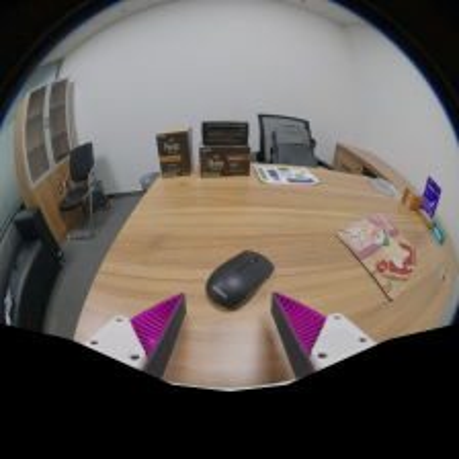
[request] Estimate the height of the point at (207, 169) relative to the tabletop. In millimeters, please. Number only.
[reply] 28
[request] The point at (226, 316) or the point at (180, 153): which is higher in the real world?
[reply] point at (180, 153)
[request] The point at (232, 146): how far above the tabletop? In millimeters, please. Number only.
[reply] 95
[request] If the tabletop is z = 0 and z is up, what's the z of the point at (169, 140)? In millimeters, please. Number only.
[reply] 121
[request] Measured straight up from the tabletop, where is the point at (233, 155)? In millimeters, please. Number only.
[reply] 69
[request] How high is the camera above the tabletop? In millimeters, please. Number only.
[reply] 225
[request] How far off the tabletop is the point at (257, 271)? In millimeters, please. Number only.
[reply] 22
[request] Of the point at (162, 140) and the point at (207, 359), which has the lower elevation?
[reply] point at (207, 359)
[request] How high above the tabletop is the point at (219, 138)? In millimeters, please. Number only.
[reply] 115
